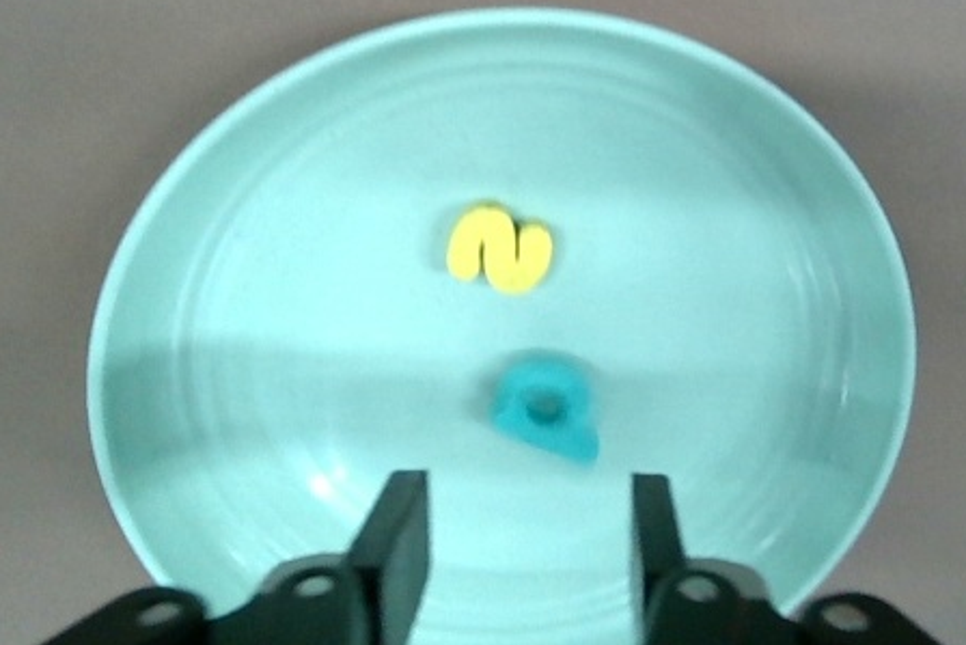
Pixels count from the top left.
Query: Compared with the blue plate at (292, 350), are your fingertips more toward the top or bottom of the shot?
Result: bottom
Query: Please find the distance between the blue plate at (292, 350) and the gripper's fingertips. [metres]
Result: 0.083 metres
